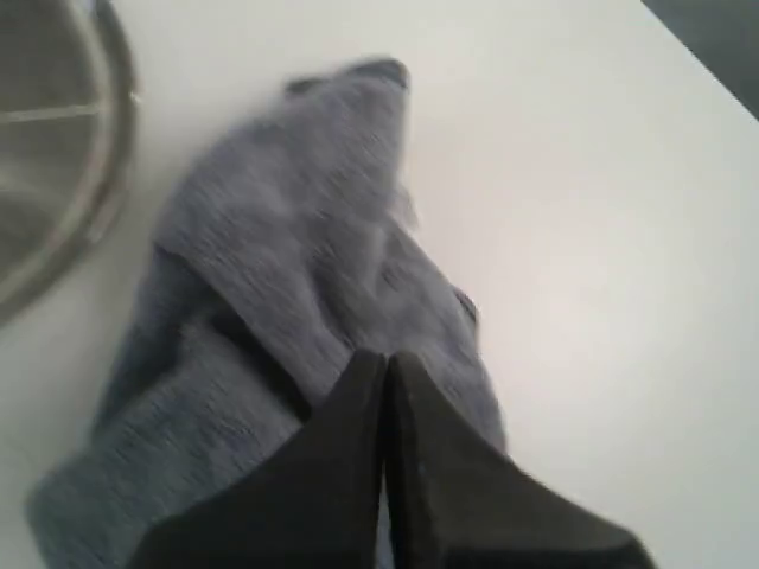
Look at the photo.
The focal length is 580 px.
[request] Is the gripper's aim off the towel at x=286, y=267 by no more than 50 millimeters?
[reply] Yes.
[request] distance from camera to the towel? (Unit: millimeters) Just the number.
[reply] 218
